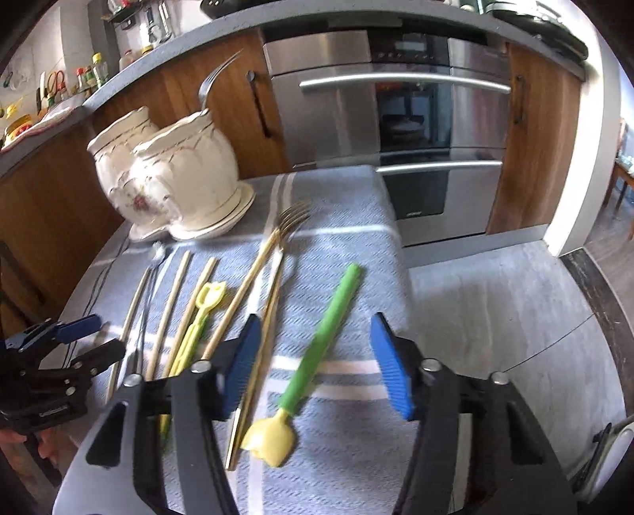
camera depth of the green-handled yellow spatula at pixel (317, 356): 13 cm.
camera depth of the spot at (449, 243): 72 cm.
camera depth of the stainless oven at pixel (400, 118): 45 cm.
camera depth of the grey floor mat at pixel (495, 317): 60 cm.
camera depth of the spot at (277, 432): 10 cm.
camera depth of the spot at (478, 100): 39 cm.
